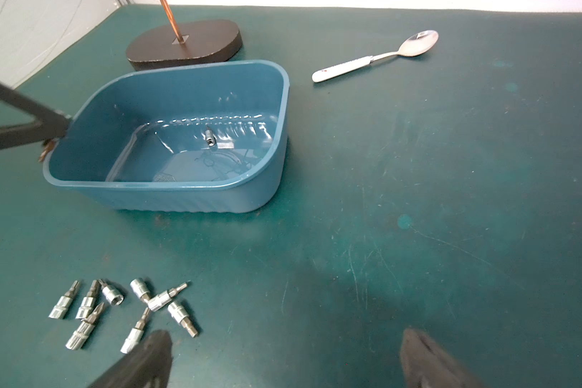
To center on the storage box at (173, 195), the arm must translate left.
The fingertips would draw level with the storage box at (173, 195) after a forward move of 14.0 centimetres.
